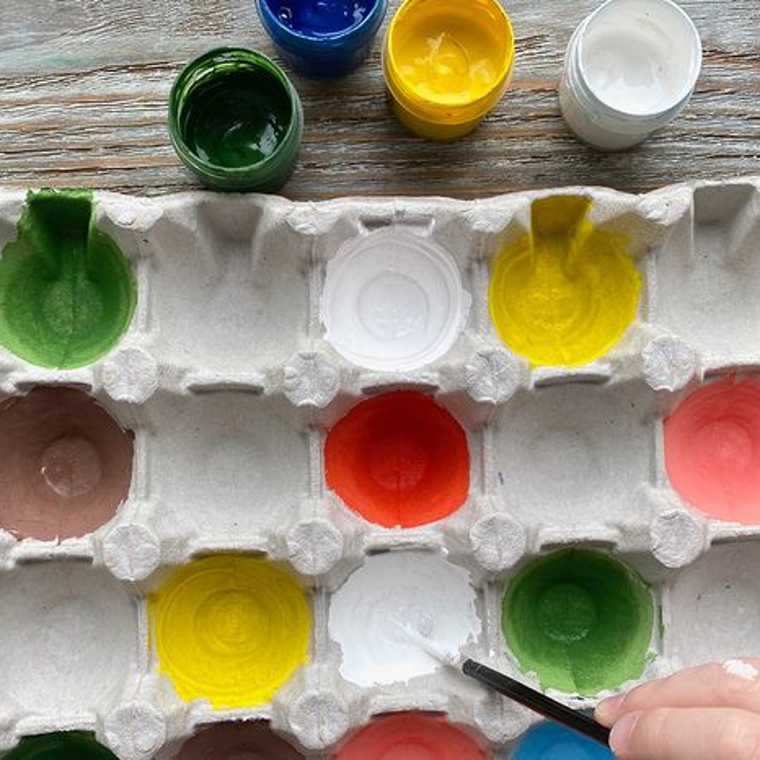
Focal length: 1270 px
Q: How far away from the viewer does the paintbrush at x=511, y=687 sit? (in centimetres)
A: 35.7 centimetres
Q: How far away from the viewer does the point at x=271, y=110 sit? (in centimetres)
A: 38.5 centimetres
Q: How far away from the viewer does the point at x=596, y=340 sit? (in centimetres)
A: 38.7 centimetres
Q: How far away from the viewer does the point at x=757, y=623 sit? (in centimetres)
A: 38.8 centimetres
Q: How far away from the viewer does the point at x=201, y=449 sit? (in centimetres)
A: 38.8 centimetres
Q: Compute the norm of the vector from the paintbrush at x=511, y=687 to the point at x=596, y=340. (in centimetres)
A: 10.7 centimetres
